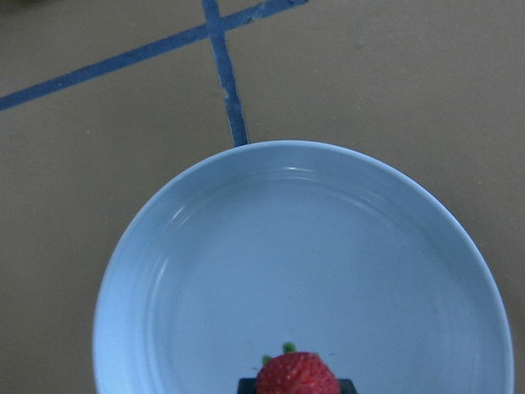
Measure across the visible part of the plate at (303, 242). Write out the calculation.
Real span ≈ 19.5 cm
Edges: (107, 267), (487, 267)
Apparent span = 487 - 107 = 380 px
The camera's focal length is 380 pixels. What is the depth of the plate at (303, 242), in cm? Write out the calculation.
Distance = focal length · real span / apparent span = 380 · 19.5 / 380 = 19.5 cm
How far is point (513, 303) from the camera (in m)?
0.19
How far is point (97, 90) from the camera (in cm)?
25.7
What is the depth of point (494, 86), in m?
0.20
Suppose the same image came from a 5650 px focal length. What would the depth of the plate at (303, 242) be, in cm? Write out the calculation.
Distance = focal length · real span / apparent span = 5650 · 19.5 / 380 = 289.9 cm
